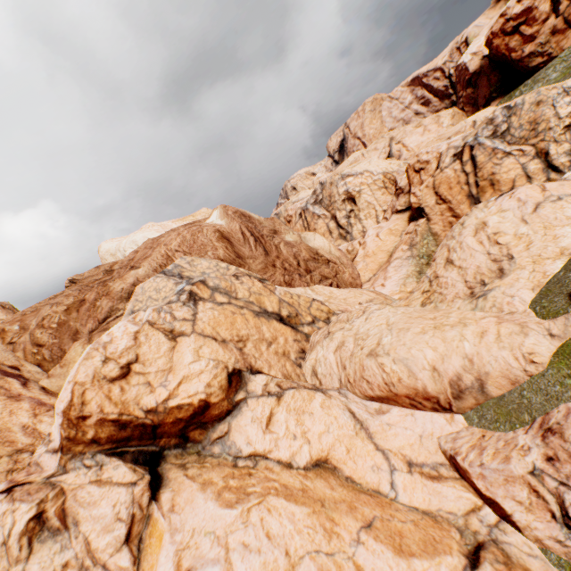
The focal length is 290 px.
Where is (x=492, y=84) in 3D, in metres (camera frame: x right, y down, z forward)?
(38.60, -37.44, 53.12)

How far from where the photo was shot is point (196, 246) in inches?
635

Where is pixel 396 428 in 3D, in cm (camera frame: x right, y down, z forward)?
(274, 353, 703)

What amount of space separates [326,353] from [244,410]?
326 centimetres

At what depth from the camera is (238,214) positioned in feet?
64.0

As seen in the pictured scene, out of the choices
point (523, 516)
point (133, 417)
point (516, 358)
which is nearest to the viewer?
point (523, 516)

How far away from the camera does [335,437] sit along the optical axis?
23.8ft

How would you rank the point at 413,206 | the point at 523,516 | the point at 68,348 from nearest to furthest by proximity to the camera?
1. the point at 523,516
2. the point at 68,348
3. the point at 413,206

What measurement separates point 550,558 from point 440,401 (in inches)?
110

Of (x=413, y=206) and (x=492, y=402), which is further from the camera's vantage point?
(x=413, y=206)

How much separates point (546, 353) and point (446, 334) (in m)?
1.82

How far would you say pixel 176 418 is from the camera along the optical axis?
7758 millimetres

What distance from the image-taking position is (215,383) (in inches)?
318

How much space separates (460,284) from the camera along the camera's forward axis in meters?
8.55

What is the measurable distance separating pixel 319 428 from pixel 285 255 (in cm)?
1319

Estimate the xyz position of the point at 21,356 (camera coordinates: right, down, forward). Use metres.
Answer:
(-12.50, 3.36, 13.54)

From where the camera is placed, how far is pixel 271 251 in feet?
61.3

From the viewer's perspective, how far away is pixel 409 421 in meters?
7.05

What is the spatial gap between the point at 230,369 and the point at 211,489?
296 cm

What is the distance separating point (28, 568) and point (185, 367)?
486cm

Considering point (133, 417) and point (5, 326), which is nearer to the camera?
point (133, 417)

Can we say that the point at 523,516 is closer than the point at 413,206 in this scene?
Yes

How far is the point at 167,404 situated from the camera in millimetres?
7711
